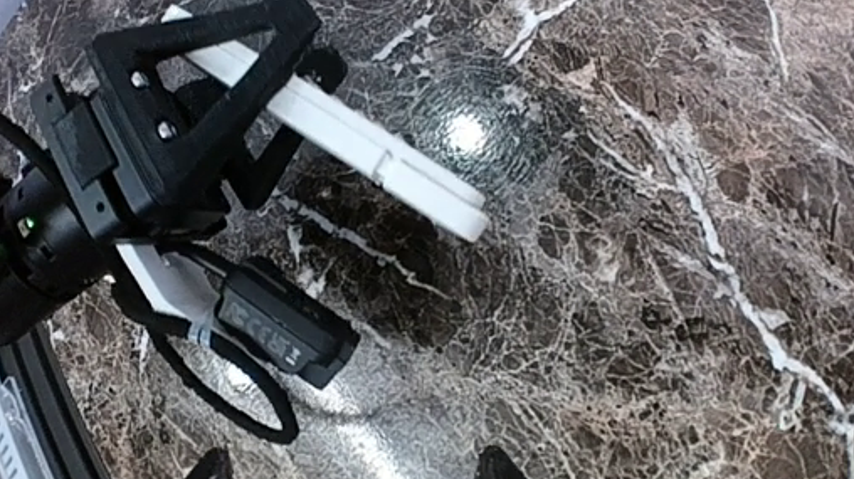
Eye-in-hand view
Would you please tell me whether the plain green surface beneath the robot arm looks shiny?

The surface does look shiny, but it is a brown and grey marble-like pattern with pale veins rather than plain green.

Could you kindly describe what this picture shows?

A black robot arm with a gripper, a small attached device and a looping cable holds a long white object over a glossy, veined, marble-like surface.

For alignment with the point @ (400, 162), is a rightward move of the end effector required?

Yes.

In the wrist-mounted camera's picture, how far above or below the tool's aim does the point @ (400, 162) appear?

Up 0.013 m.

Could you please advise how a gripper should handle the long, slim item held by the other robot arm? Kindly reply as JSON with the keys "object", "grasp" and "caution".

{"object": "long white bar-shaped item", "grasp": "close the jaws gently across its narrow width, on a part the other gripper is not covering", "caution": "let the other gripper release it before pulling, and keep clear of the cable nearby"}

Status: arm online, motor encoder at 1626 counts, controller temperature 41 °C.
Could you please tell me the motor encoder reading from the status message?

The motor encoder reads 1626 counts.

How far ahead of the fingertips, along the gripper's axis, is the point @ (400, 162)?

About 0.109 m.

